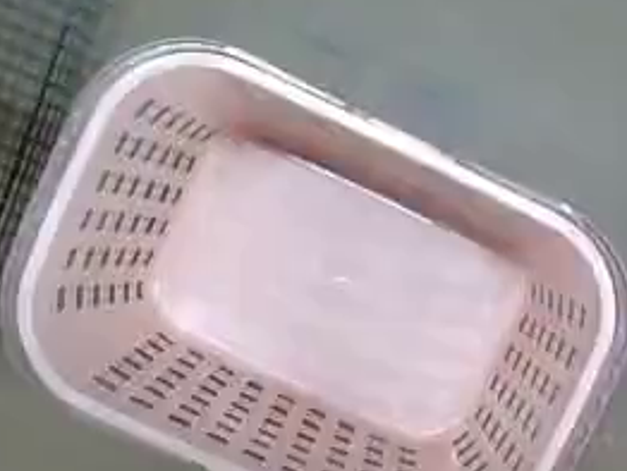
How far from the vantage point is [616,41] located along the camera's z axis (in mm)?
614

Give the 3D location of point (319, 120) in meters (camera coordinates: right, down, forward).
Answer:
(0.004, -0.058, 0.485)

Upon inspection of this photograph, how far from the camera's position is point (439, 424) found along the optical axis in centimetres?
62.5

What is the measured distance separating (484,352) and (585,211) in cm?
11.8

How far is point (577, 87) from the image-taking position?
24.29 inches

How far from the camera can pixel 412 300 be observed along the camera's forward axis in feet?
2.052

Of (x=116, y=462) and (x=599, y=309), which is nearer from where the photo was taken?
(x=599, y=309)

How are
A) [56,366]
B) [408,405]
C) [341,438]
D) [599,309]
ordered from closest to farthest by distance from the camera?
[599,309]
[56,366]
[341,438]
[408,405]

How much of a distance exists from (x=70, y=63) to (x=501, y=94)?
11.29 inches

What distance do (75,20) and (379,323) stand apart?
0.284 meters

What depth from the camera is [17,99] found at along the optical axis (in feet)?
2.141

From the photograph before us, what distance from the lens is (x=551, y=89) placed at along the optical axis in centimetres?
61.9

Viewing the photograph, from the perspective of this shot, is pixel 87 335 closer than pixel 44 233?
No

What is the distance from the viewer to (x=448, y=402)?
625 millimetres

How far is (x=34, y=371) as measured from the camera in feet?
1.561

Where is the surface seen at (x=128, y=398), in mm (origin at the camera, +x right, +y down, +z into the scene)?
(-98, 87, 503)

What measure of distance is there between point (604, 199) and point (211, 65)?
0.292 metres

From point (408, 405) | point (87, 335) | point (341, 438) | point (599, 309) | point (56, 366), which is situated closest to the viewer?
point (599, 309)

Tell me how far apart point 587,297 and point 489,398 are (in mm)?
154

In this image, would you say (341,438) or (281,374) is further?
(281,374)

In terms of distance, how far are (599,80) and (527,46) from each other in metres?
0.053

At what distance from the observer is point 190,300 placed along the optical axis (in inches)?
25.14

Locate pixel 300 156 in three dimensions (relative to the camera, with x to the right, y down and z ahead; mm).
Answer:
(-7, -52, 630)
